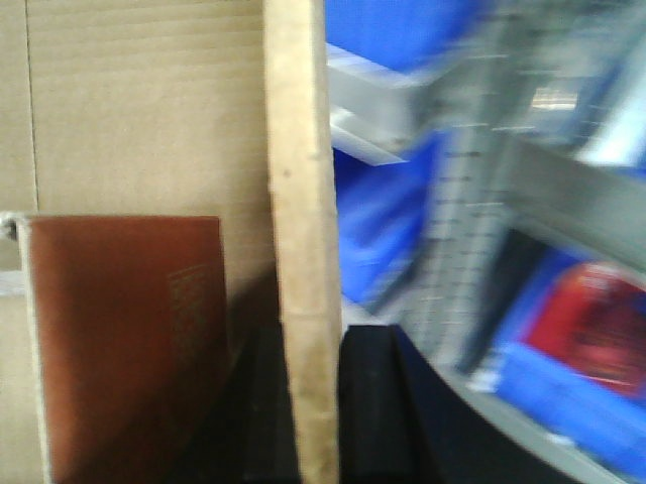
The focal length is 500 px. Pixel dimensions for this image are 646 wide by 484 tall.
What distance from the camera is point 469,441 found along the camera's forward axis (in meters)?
0.07

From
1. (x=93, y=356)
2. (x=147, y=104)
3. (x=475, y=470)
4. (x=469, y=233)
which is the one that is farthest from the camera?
(x=469, y=233)

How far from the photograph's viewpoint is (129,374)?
0.12m

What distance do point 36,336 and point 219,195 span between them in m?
0.15

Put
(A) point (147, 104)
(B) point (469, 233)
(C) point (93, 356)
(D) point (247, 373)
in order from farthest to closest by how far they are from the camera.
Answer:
(B) point (469, 233) → (A) point (147, 104) → (C) point (93, 356) → (D) point (247, 373)

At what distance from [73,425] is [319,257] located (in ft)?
0.22

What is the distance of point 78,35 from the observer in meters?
0.26

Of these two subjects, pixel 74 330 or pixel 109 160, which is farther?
pixel 109 160

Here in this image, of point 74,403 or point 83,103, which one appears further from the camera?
point 83,103

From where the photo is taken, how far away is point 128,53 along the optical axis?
25.3cm

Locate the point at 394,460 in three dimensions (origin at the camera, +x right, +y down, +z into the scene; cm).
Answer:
(1.0, 3.3, 7.2)

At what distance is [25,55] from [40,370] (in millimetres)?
225

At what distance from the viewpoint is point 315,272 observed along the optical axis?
74mm

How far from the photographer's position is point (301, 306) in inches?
2.93

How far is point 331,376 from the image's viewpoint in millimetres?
77

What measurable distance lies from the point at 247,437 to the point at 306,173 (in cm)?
3.9

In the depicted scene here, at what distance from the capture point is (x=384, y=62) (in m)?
0.52

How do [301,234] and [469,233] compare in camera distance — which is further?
[469,233]

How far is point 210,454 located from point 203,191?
0.624 feet

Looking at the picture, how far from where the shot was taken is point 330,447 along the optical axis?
0.247 feet

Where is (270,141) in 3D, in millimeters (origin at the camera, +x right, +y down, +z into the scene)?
(-8, -13, 76)

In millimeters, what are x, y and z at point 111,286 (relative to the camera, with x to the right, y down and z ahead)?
(-48, 14, 113)
